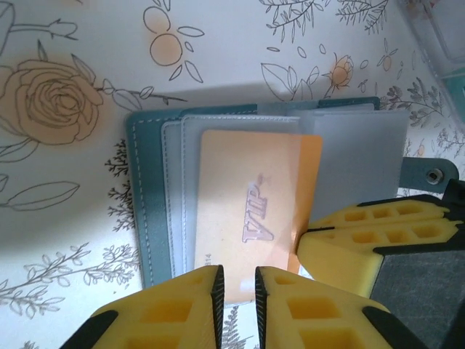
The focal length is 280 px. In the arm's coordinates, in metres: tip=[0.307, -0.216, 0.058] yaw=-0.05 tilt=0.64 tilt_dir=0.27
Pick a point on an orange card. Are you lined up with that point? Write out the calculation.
Orange card: at (247, 196)
Where the gripper would land if it went straight down: (191, 237)
Offset right in the picture ≈ 0.024 m
Offset up in the picture ≈ 0.015 m
Picture right, in the arm's axes = (cos(yaw), sin(yaw)) = (cos(-0.05), sin(-0.05)) = (0.999, -0.050)
Picture up, in the arm's axes = (-sin(yaw), cos(yaw)) = (0.050, 0.999)
Move = offset right · picture right + offset up · picture up = 0.024 · (0.999, -0.050) + 0.015 · (0.050, 0.999) = (0.025, 0.014) m
Goal = tip + move = (0.307, -0.216) + (0.025, 0.014) = (0.332, -0.202) m
Length of the move = √(0.025² + 0.014²) = 0.029 m
Lined up (within 0.02 m)? 0.029 ≥ 0.02, so no
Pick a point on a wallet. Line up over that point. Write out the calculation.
Wallet: at (142, 203)
Where the gripper would land if it went straight down: (191, 237)
Offset right in the picture ≈ -0.018 m
Offset up in the picture ≈ 0.018 m
Picture right, in the arm's axes = (cos(yaw), sin(yaw)) = (cos(-0.05), sin(-0.05)) = (0.999, -0.050)
Picture up, in the arm's axes = (-sin(yaw), cos(yaw)) = (0.050, 0.999)
Move = offset right · picture right + offset up · picture up = -0.018 · (0.999, -0.050) + 0.018 · (0.050, 0.999) = (-0.017, 0.019) m
Goal = tip + move = (0.307, -0.216) + (-0.017, 0.019) = (0.290, -0.197) m
Length of the move = √((-0.017)² + 0.019²) = 0.025 m
Lined up to begin with (within 0.02 m)? 0.025 ≥ 0.02, so no
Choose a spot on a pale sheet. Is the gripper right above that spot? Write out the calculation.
Pale sheet: at (356, 161)
Where the gripper would land if it went straight down: (191, 237)
Offset right in the picture ≈ 0.098 m
Offset up in the picture ≈ 0.022 m
Picture right, in the arm's axes = (cos(yaw), sin(yaw)) = (cos(-0.05), sin(-0.05)) = (0.999, -0.050)
Picture up, in the arm's axes = (-sin(yaw), cos(yaw)) = (0.050, 0.999)
Move = offset right · picture right + offset up · picture up = 0.098 · (0.999, -0.050) + 0.022 · (0.050, 0.999) = (0.099, 0.017) m
Goal = tip + move = (0.307, -0.216) + (0.099, 0.017) = (0.406, -0.199) m
Length of the move = √(0.099² + 0.017²) = 0.100 m
Lined up (within 0.02 m)? 0.100 ≥ 0.02, so no
